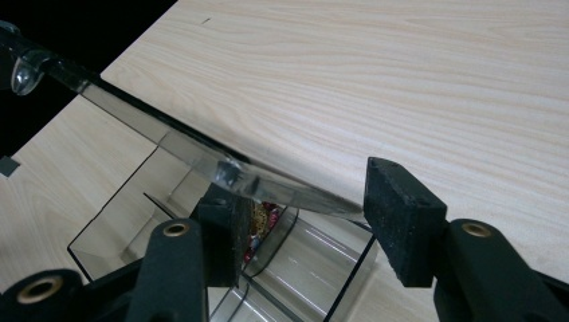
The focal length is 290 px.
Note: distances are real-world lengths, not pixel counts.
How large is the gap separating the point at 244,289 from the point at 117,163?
0.210m

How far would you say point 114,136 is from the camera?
342 millimetres

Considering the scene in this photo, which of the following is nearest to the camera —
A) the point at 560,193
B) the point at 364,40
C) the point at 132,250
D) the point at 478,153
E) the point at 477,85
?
the point at 560,193

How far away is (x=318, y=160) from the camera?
236 mm

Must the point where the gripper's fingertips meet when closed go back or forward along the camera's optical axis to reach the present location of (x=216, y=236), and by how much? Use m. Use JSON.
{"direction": "back", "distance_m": 0.044}

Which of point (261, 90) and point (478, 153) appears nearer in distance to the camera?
point (478, 153)

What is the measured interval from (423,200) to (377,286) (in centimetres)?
12.8

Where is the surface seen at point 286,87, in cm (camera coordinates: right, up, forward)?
(0.3, 7.3, 29.2)

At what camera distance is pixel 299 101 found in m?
0.277

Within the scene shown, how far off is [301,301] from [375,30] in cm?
26.1

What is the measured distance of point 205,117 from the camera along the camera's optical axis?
0.307 meters

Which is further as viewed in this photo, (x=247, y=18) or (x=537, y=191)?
(x=247, y=18)

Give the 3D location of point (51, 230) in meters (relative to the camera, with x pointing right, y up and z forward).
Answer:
(-0.236, -0.070, 0.294)

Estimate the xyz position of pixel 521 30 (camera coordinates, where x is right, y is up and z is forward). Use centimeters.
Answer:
(19.6, 10.8, 23.9)

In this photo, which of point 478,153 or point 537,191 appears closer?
point 537,191

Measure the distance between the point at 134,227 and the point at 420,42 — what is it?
0.304 metres

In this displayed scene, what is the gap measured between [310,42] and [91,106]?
12.02 inches

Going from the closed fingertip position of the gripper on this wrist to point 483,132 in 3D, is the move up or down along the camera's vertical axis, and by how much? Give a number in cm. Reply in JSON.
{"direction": "up", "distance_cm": 2.7}

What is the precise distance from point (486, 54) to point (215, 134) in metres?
0.248

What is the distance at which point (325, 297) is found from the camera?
18.1cm

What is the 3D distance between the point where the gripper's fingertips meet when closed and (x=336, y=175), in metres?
0.116

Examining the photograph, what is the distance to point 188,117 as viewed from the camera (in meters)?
0.316

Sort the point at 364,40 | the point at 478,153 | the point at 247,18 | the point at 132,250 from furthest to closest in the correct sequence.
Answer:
the point at 247,18
the point at 364,40
the point at 132,250
the point at 478,153

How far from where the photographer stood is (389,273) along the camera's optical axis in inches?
7.02

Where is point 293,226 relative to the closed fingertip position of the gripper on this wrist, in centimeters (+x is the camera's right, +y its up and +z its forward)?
(-0.2, -4.1, 10.0)

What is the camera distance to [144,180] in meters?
0.237

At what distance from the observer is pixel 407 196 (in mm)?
73
